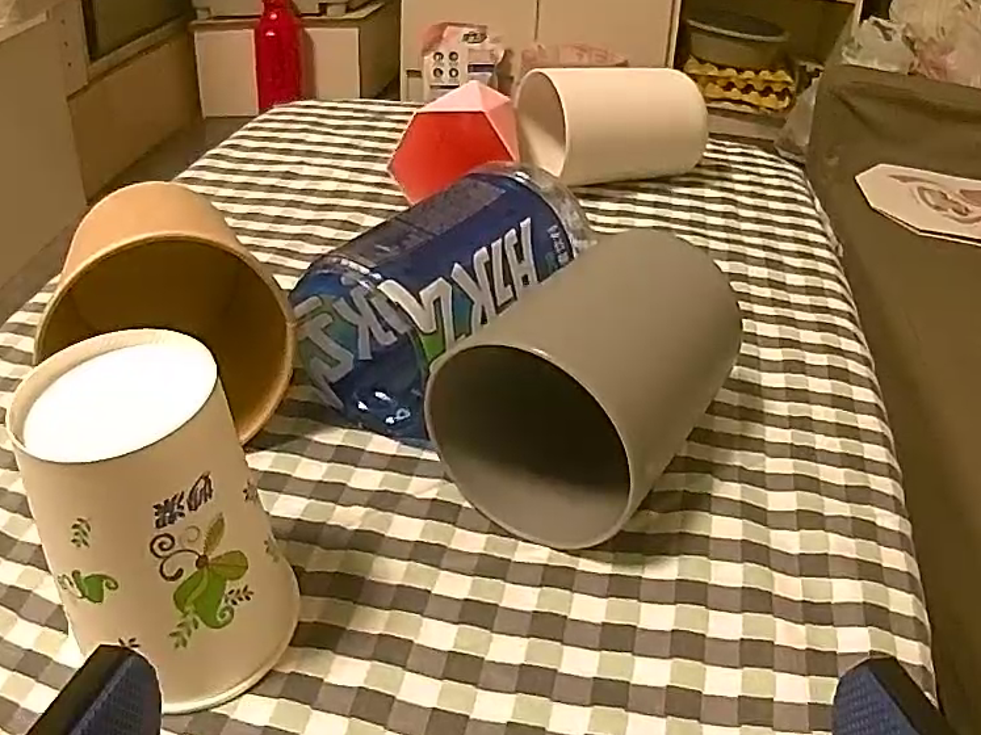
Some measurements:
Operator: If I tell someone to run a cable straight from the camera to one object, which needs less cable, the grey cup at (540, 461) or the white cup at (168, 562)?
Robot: the white cup
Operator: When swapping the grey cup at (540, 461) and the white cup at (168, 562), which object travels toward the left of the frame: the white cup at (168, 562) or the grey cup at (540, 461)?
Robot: the grey cup
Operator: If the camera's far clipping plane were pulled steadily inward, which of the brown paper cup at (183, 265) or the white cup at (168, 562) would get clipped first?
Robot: the brown paper cup
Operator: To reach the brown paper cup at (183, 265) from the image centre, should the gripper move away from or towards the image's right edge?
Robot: away from
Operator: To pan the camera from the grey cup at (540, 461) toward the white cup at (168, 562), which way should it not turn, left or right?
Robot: right
